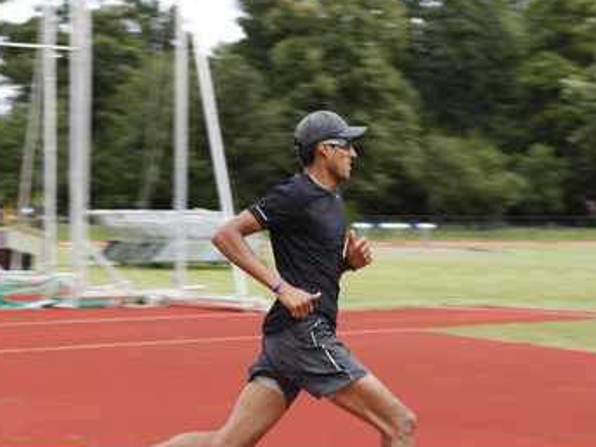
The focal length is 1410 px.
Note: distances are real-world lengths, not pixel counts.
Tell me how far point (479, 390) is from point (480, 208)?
55.7m

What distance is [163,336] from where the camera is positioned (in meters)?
16.5

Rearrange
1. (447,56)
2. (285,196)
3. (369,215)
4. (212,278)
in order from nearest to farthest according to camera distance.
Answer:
(285,196), (212,278), (369,215), (447,56)

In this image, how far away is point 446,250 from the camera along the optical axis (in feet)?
160

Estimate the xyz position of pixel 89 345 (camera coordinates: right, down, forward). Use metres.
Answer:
(-2.29, 1.34, 15.45)

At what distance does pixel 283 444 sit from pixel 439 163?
5867 centimetres

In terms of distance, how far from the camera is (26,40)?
57484 millimetres

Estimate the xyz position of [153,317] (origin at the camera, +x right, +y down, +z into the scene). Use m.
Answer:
(-2.01, 1.31, 19.58)

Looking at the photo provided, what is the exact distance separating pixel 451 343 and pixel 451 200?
5106cm

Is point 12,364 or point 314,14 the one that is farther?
point 314,14

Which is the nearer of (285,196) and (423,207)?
(285,196)

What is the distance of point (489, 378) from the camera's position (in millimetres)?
12600

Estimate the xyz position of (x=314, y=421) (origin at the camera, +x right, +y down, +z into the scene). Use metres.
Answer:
(0.11, 1.38, 9.81)

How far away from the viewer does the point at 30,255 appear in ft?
94.8

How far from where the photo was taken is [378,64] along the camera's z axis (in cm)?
6740

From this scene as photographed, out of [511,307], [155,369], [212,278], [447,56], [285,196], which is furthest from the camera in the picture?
[447,56]

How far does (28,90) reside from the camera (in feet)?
180

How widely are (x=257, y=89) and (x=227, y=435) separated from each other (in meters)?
56.9

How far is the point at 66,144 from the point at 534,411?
41.0 m

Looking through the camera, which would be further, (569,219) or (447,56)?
(447,56)

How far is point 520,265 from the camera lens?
122ft

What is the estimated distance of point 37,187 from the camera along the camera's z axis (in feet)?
159

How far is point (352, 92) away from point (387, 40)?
4881 mm
